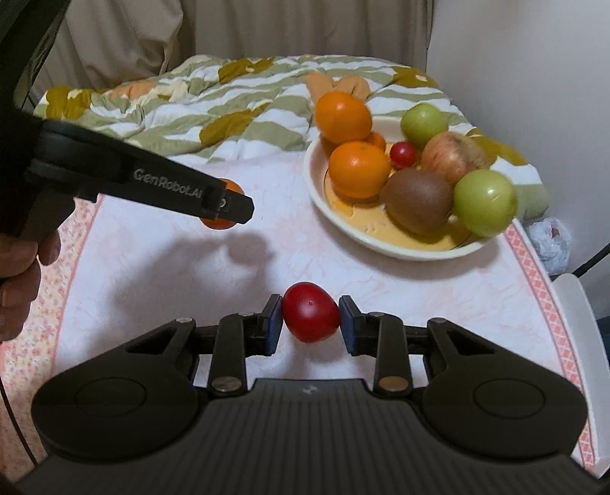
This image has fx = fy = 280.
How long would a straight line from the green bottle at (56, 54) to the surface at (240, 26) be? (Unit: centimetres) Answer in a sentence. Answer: I can't spot any green bottle.
Find a kiwi and give the pixel. Answer: (418, 200)
how far apart the small red tomato at (403, 154) and the surface at (110, 189)
(Unit: centimetres) Answer in a sentence. Answer: My estimate is 27.3 cm.
Can you see the cream bowl? (Y/N) Answer: Y
What distance is there between the surface at (533, 96) and the surface at (170, 68)? (Unit: centimetres) Answer in a sentence. Answer: My estimate is 143.6 cm.
Which one is farther, camera-wise: the surface at (459, 40) or the surface at (441, 339)? Answer in a sentence. Answer: The surface at (459, 40) is further.
Find a crumpled green-and-white striped quilt and give the pixel. Answer: (214, 103)
